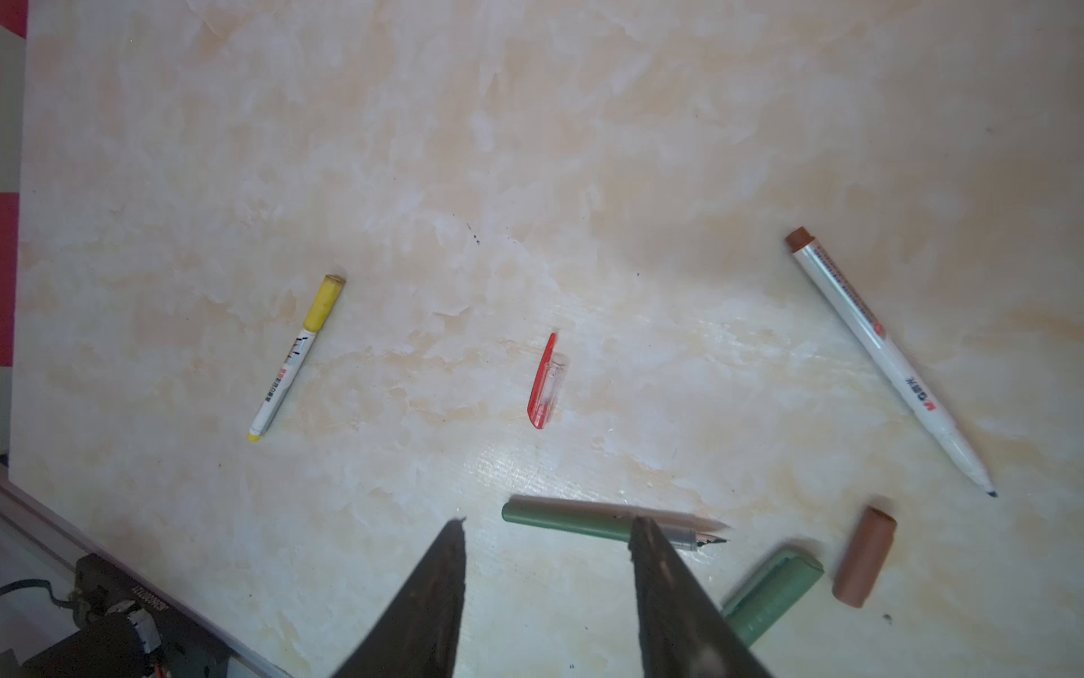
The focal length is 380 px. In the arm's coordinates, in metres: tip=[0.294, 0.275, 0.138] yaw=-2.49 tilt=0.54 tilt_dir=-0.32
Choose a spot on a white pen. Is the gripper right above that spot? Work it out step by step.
White pen: pixel (807, 250)
Going straight down, the gripper lands at: (614, 413)
Error right in the image ~ 0.089 m
Error up in the image ~ 0.078 m
Image right, in the arm's axes = (cos(yaw), sin(yaw)) = (cos(-2.49), sin(-2.49)) = (-0.795, -0.606)
Image up, in the arm's axes = (-sin(yaw), cos(yaw)) = (0.606, -0.795)
Move = error right * image right + error up * image up = 0.089 * (-0.795, -0.606) + 0.078 * (0.606, -0.795) = (-0.023, -0.116) m
Target = tip + move = (0.294, 0.275) + (-0.023, -0.116) = (0.271, 0.159) m
Length of the move = sqrt((-0.023)**2 + (-0.116)**2) = 0.118 m
Lined up (within 0.02 m)? 0.118 >= 0.02, so no
